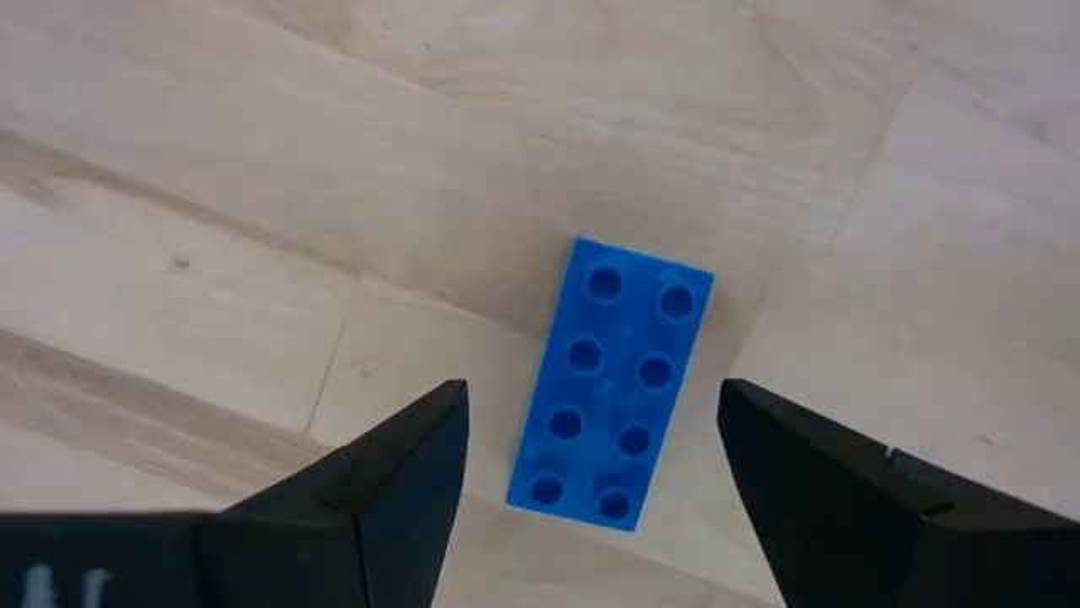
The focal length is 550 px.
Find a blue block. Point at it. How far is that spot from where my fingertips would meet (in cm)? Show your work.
Where the fingertips would meet: pixel (594, 401), depth ≈ 10.9 cm
Blue block: pixel (631, 296), depth ≈ 12.0 cm
Ahead = object depth - fingertip depth = 12.0 - 10.9 = 1.1 cm
Right of the fingertips ≈ 0.9 cm
Down from the fingertips ≈ -2.1 cm
Distance = sqrt(ahead^2 + right^2 + down^2) = sqrt(1.1^2 + 0.9^2 + (-2.1)^2) = 2.5 cm
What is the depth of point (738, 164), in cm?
13.2
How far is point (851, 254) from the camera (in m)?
0.136
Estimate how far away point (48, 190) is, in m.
0.129
